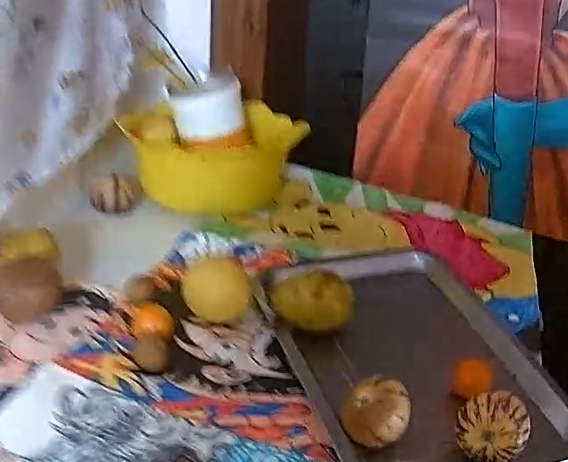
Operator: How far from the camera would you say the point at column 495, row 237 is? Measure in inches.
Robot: 31.1 in
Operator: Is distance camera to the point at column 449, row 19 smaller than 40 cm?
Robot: nope
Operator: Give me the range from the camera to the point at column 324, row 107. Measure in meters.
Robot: 1.088 m
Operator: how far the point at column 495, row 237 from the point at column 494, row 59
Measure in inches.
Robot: 13.8 in
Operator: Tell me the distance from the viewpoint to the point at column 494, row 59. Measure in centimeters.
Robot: 98.2 cm
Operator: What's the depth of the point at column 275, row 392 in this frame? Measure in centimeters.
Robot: 48.1 cm
